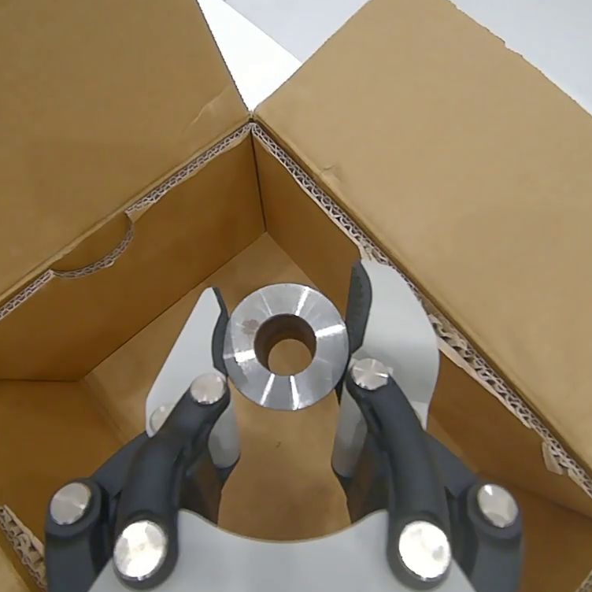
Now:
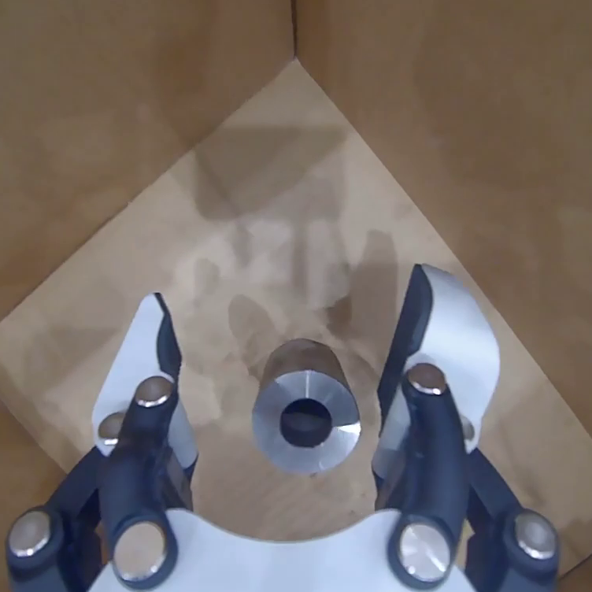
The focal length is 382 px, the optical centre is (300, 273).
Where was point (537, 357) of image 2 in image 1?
hidden
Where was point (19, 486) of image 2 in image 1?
[110, 448]
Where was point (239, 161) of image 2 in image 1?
[239, 272]
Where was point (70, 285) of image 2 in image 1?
[146, 337]
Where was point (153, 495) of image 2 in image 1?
on the gripper
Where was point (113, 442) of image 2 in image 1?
on the gripper
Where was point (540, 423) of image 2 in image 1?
hidden
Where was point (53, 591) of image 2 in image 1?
on the gripper
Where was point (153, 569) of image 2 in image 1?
on the gripper
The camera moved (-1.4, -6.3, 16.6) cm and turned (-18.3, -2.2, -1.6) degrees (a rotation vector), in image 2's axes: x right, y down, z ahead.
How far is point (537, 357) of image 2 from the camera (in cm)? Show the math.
Same point in image 1: hidden, so can't triangulate
Depth ≈ 17.1 cm
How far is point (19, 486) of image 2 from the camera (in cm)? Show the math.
Same point in image 1: (110, 448)
Lens distortion: too large to triangulate
Depth ≈ 16.7 cm
